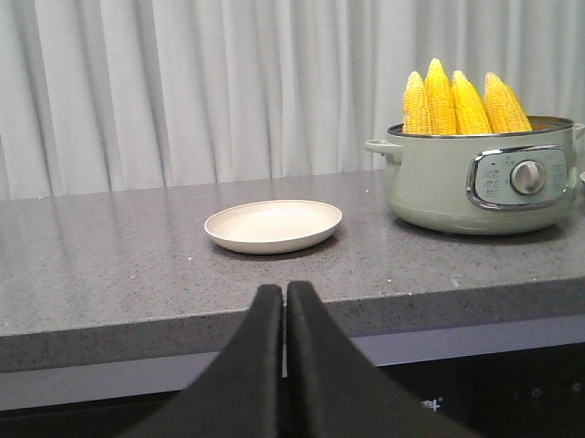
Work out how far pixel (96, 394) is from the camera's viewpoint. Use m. Maybe 0.463 meters.
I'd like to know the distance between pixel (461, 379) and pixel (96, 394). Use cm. It comes to 38.1 centimeters.
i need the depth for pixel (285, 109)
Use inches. 40.2 inches, roughly.
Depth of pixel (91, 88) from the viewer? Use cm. 100.5 centimeters.
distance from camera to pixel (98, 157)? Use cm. Roughly 103.2 centimeters.
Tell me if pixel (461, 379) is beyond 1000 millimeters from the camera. Nope.
